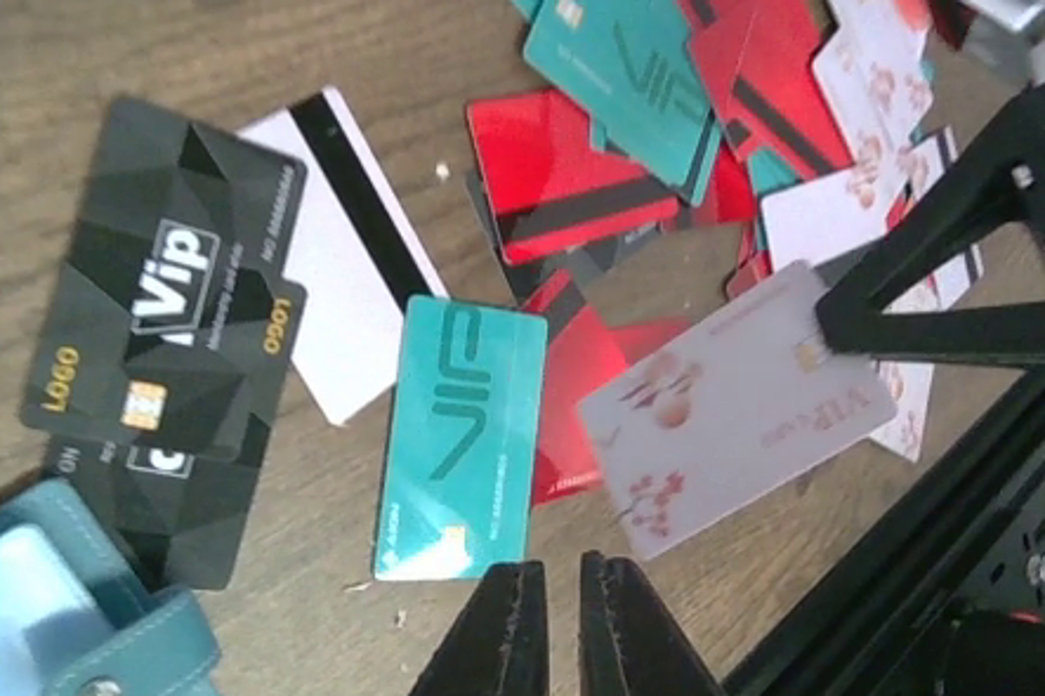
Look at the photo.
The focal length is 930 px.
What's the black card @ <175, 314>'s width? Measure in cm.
Looks like 6.1 cm.
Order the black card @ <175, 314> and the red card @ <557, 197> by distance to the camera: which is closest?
The black card, by the look of it.
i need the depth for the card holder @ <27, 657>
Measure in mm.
206 mm or so.
